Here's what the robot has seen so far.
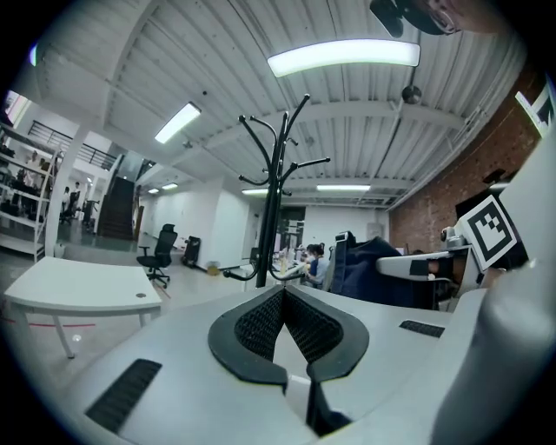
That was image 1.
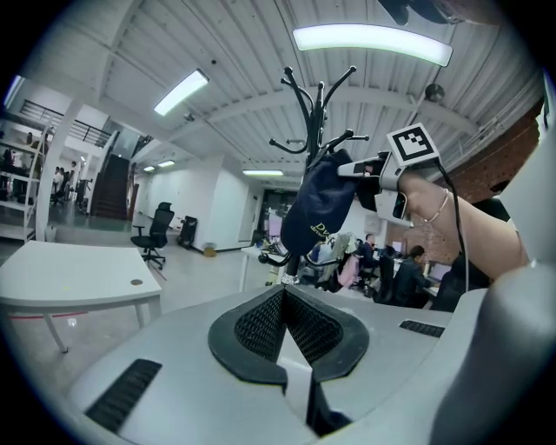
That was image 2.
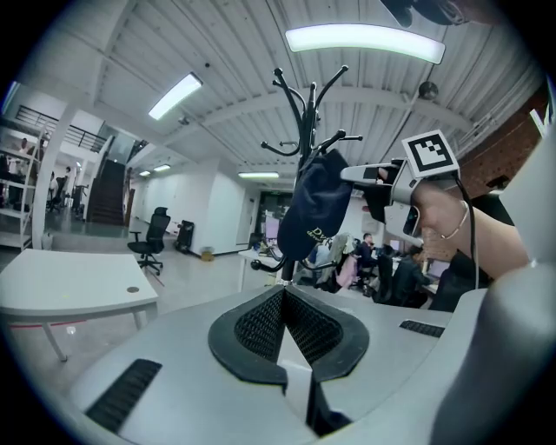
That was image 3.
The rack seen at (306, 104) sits 0.38 meters from the camera.
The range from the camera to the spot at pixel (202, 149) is 2.87 meters.
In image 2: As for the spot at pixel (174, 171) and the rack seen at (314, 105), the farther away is the spot at pixel (174, 171).
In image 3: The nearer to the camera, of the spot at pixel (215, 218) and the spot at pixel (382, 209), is the spot at pixel (382, 209).
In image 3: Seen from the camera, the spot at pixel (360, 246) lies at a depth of 2.66 meters.
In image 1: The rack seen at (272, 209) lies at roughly 0.44 meters from the camera.
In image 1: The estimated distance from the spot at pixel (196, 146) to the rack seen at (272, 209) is 2.91 meters.
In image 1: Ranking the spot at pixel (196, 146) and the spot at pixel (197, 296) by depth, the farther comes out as the spot at pixel (196, 146).
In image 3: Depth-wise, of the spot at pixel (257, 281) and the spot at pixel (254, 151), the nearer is the spot at pixel (257, 281).
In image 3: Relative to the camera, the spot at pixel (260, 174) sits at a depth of 3.20 meters.
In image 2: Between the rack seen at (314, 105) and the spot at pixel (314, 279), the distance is 1.93 meters.
